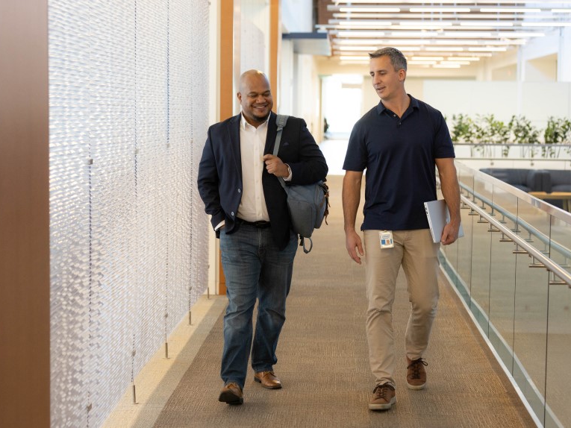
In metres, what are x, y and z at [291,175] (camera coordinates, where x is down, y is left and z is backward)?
(-0.19, -0.03, -4.02)

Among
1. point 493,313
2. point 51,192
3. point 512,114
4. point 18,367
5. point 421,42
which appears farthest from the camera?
point 421,42

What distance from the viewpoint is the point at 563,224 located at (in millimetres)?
3335

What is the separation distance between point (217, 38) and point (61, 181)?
13.3 ft

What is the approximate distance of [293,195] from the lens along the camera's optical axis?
4.02 m

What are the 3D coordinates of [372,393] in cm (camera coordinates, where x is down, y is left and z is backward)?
(91, -44, -413)

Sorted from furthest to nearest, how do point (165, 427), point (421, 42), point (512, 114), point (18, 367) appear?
point (421, 42) > point (512, 114) > point (165, 427) > point (18, 367)

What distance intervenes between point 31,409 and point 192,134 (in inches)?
138

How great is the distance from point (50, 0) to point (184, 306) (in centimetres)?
317

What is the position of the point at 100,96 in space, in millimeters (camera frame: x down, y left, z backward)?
(-477, 752, -3323)

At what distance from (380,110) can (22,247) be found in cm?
223

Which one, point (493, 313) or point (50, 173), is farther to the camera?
point (493, 313)

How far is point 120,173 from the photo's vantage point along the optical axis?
12.0 ft

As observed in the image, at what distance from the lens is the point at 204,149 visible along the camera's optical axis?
416 centimetres

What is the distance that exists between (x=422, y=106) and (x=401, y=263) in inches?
31.8

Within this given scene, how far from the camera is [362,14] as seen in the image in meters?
20.8

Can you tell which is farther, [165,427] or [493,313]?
[493,313]

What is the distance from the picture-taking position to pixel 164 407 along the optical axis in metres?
4.16

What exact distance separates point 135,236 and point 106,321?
60cm

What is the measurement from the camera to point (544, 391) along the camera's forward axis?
3605 millimetres

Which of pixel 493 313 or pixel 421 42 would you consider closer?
pixel 493 313

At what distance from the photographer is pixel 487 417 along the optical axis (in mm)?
4012

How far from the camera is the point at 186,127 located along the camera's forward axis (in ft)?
18.0
